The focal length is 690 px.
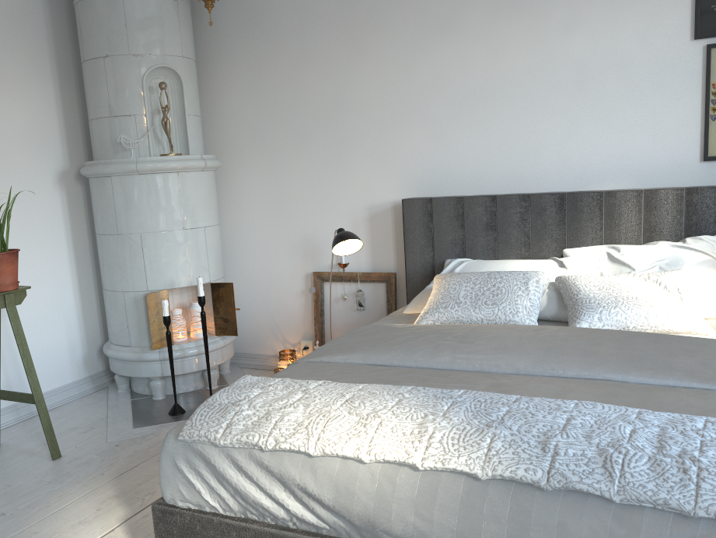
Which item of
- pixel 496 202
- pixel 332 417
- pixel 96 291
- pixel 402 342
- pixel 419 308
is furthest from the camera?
pixel 96 291

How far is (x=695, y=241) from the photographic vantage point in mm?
2969

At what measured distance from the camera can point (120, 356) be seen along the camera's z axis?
3.82 meters

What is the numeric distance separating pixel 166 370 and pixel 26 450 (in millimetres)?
825

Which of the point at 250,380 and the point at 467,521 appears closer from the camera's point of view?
the point at 467,521

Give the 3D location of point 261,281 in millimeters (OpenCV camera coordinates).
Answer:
(-604, 79, 4312)

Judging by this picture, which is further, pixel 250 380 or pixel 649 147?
pixel 649 147

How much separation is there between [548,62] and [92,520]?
2.84 meters

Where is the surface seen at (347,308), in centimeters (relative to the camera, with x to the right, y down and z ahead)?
(-6, 24, 407)

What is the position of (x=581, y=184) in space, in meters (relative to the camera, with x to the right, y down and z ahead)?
(1.09, -0.41, 3.40)

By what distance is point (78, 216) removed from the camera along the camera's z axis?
407 centimetres

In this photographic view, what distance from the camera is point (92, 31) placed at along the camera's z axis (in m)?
3.66

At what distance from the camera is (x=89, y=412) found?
12.2 feet

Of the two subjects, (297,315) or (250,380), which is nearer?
(250,380)

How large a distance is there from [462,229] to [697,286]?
1.14 metres

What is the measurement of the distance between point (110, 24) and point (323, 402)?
2682 millimetres

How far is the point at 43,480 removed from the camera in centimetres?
288

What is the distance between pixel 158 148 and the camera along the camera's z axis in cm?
384

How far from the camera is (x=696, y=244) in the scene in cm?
294

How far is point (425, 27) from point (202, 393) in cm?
234

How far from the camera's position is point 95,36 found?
3653 mm

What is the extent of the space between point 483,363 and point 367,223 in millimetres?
1825

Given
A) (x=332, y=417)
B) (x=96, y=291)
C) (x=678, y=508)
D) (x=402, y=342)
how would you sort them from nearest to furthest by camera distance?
(x=678, y=508), (x=332, y=417), (x=402, y=342), (x=96, y=291)
